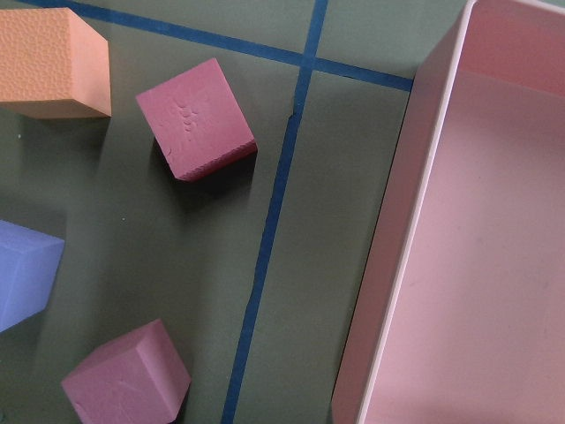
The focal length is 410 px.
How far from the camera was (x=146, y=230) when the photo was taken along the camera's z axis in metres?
0.336

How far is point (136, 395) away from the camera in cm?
28.7

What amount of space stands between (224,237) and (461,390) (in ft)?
0.788

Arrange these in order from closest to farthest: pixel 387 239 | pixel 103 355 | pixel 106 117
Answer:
1. pixel 387 239
2. pixel 103 355
3. pixel 106 117

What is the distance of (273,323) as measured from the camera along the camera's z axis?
343mm

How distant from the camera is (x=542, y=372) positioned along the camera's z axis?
349 millimetres

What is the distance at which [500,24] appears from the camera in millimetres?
258

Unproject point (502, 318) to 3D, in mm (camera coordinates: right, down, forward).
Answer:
(185, 91, 345)

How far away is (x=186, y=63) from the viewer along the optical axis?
12.98 inches

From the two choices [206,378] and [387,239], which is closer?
[387,239]

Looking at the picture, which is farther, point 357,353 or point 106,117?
point 106,117

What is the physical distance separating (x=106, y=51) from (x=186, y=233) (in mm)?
159

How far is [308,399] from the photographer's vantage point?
347 millimetres

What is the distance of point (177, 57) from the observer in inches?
12.97

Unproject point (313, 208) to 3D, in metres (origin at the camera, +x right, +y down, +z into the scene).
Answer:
(0.025, -0.001, 0.338)

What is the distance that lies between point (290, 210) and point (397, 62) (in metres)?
0.150

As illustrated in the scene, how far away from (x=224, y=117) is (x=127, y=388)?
0.659 feet

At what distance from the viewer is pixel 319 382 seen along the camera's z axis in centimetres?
34.6

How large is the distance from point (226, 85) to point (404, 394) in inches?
11.36

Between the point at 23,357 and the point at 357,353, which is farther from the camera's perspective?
the point at 23,357

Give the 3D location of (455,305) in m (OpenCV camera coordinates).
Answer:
(0.144, 0.080, 0.344)

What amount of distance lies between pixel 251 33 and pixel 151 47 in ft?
0.266

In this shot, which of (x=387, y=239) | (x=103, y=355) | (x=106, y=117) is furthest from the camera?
(x=106, y=117)
